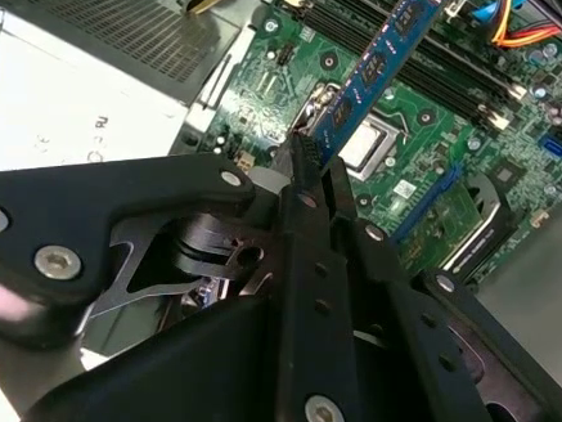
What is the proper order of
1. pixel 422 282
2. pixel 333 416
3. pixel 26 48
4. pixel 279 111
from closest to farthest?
pixel 333 416, pixel 422 282, pixel 26 48, pixel 279 111

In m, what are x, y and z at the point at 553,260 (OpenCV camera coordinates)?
(0.188, 0.034, 0.353)

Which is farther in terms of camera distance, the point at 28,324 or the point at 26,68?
the point at 26,68

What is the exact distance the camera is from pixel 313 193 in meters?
0.133

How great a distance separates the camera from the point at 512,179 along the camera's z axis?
0.359 m

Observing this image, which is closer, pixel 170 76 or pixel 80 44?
pixel 80 44

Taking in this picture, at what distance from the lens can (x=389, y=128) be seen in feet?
1.123

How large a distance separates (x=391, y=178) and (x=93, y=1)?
225 millimetres

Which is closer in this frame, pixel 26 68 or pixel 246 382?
pixel 246 382

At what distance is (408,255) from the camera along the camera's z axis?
35.5cm

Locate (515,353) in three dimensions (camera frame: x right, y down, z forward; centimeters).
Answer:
(5.0, 3.0, 10.9)

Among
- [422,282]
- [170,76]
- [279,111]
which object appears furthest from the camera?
[279,111]

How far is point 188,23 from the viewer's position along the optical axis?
0.285 metres

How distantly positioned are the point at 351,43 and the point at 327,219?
223mm

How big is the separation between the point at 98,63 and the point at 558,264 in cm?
31.5

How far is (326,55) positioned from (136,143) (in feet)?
0.533

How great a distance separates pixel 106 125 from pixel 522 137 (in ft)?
0.888

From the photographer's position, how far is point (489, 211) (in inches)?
11.75

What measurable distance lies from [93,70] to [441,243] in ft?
0.752

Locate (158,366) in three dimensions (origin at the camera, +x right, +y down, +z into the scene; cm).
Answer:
(-1.7, 2.1, 7.0)

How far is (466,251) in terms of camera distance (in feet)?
1.010

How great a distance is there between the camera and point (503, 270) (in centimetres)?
39.2

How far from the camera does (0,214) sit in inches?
2.97
